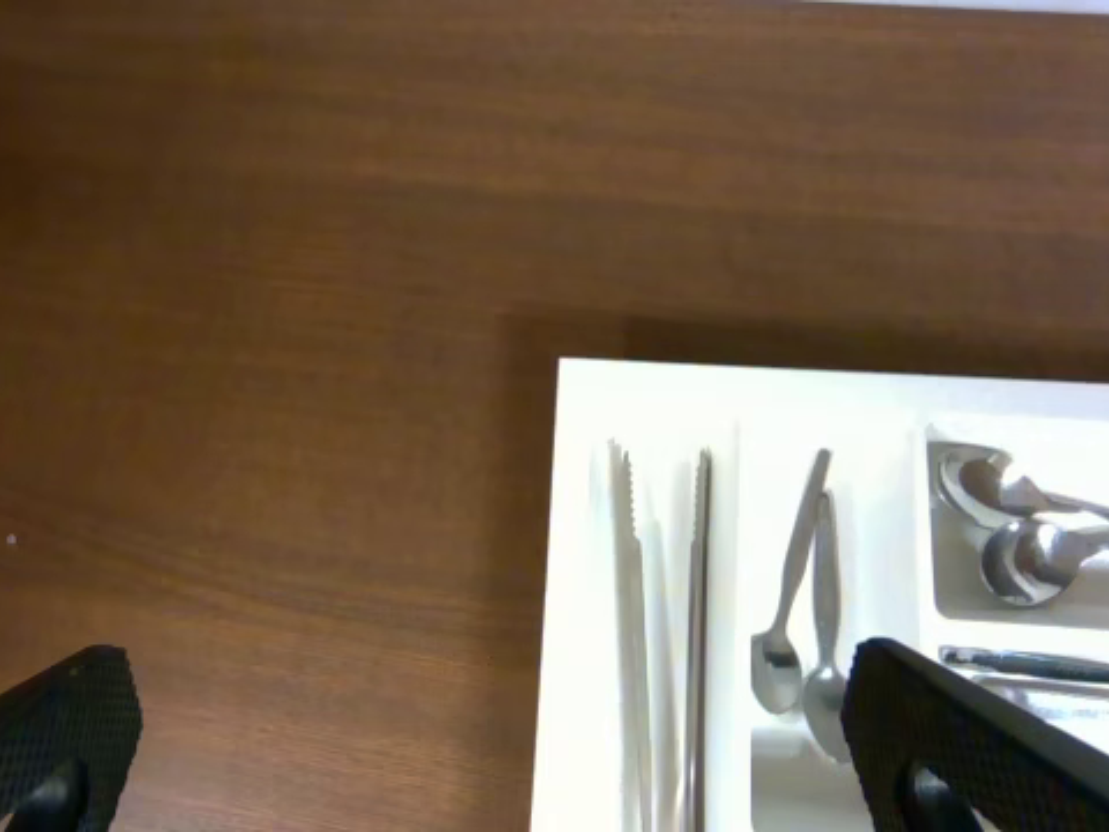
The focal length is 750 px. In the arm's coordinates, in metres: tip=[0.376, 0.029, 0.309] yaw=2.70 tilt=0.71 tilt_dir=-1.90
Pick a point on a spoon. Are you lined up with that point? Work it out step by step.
Spoon: pixel (1036, 553)
Going straight down, the gripper lands at: (548, 628)
Gap right in the image ≈ 0.244 m
Gap up in the image ≈ 0.037 m
Image right, in the arm's axes = (cos(yaw), sin(yaw)) = (cos(2.70), sin(2.70)) = (-0.904, 0.427)
Image up, in the arm's axes = (-sin(yaw), cos(yaw)) = (-0.427, -0.904)
Move = gap right * image right + gap up * image up = 0.244 * (-0.904, 0.427) + 0.037 * (-0.427, -0.904) = (-0.236, 0.071) m
New position = tip + move = (0.376, 0.029) + (-0.236, 0.071) = (0.140, 0.100) m
Distance to move = sqrt((-0.236)^2 + 0.071^2) = 0.246 m
Lined up (within 0.02 m)? 0.246 >= 0.02, so no
